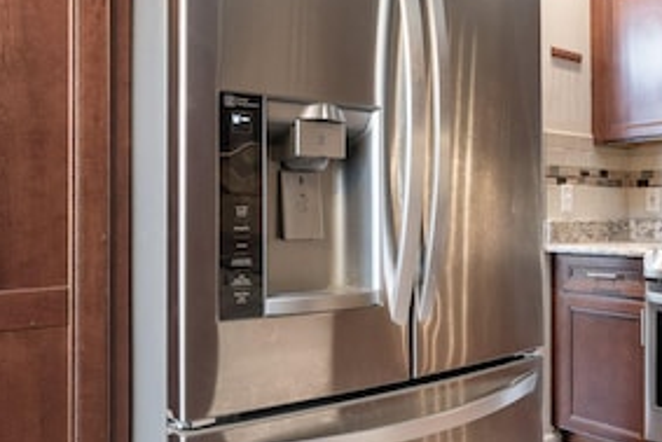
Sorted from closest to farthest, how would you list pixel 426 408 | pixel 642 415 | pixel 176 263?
pixel 176 263, pixel 426 408, pixel 642 415

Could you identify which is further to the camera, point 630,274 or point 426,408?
point 630,274

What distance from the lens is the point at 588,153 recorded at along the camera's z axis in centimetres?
340

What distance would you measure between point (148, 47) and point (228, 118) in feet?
0.71

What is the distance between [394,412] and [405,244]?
34 cm

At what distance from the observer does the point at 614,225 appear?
3.51 m

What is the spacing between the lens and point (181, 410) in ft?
4.28

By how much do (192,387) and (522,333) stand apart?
32.7 inches

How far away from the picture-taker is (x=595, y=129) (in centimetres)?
338

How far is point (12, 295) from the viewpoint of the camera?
4.56 ft

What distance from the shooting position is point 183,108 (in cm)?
129

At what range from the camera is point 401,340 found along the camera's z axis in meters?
1.51

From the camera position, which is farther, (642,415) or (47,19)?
(642,415)

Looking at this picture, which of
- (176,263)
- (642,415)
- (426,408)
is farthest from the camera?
(642,415)

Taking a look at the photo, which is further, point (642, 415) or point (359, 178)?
point (642, 415)

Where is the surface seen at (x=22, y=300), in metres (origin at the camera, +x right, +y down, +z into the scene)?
(-0.53, 0.14, 1.40)

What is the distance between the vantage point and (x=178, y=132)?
1.30m

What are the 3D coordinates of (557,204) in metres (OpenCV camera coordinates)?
(1.05, -0.07, 3.26)

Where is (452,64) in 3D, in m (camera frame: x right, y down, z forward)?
(0.27, -0.34, 1.56)

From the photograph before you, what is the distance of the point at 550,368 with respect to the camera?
125 inches

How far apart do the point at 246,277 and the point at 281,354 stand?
16 centimetres

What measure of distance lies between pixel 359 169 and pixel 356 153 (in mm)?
34

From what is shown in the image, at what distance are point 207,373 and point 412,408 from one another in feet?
1.49
